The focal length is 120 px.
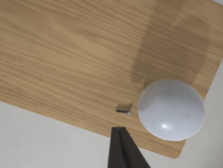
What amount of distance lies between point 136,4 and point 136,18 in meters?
0.016

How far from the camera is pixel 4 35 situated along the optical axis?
0.150 metres

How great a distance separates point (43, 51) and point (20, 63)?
3.3 centimetres

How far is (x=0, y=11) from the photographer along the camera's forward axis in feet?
0.485

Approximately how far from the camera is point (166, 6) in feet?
0.534

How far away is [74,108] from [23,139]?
0.083 metres

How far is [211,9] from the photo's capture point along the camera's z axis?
0.549 feet

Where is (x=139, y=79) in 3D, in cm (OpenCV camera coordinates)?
(3.8, -0.6, 16.6)

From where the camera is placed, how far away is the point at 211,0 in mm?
168

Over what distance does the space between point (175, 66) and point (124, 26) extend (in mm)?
89

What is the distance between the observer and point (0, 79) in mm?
153

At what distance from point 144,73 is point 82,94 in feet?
0.294

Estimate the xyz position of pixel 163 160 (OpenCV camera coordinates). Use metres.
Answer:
(0.077, 0.116, 0.179)

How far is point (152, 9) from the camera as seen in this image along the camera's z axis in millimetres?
162

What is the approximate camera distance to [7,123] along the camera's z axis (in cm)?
15.8

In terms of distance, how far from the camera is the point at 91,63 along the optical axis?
0.160 m

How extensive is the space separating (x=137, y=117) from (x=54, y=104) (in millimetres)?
114

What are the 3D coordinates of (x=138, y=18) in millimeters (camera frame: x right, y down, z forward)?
(35, -85, 161)
